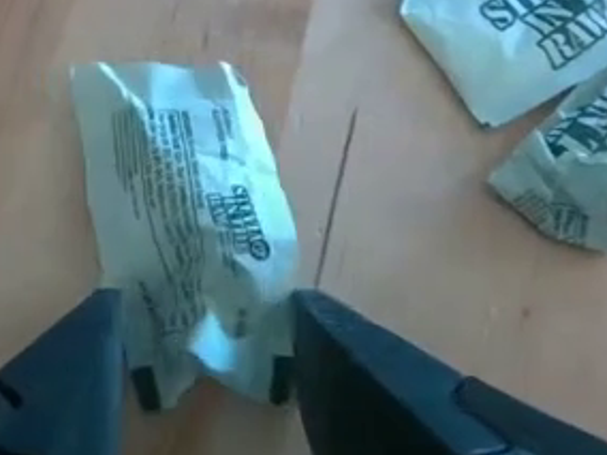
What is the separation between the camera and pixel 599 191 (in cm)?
12.3

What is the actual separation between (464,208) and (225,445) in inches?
2.21

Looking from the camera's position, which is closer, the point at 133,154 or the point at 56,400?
the point at 56,400

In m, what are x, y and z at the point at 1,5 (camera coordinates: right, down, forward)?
(-0.056, -0.042, 0.121)

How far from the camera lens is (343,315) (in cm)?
10.1

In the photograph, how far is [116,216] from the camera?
0.108 m

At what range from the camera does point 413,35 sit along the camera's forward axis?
0.135 metres

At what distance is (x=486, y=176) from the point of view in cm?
12.8

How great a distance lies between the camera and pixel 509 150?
0.130 metres

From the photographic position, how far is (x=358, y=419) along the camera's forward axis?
0.086 meters

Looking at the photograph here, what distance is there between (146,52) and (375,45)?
4.2 centimetres

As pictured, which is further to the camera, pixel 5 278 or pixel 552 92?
pixel 552 92

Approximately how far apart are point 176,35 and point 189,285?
1.97 inches

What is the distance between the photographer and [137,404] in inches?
4.10

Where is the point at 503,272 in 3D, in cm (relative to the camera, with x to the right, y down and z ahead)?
(3.1, 0.7, 12.2)

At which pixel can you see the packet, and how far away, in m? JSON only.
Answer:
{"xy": [212, 338], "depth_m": 0.101}

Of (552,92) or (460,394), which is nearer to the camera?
(460,394)
